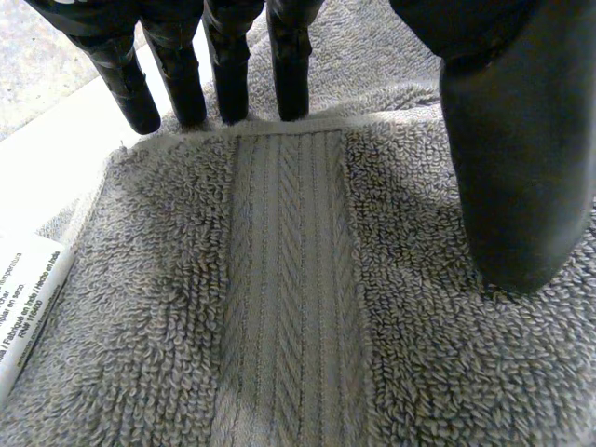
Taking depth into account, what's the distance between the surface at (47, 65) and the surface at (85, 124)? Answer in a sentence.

The Euclidean distance from the surface at (47, 65) to the surface at (85, 124) measures 21.2 centimetres.

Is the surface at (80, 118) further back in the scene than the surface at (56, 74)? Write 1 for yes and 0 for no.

0

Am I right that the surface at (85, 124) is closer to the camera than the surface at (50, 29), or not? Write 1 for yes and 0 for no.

1

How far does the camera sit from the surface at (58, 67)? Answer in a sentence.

In this image, the depth of the surface at (58, 67) is roughly 58.6 centimetres.

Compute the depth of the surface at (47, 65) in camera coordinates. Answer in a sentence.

The estimated depth of the surface at (47, 65) from the camera is 57.7 centimetres.

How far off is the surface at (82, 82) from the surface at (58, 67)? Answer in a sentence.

The segment joining the surface at (58, 67) and the surface at (82, 82) has a length of 3.8 centimetres.

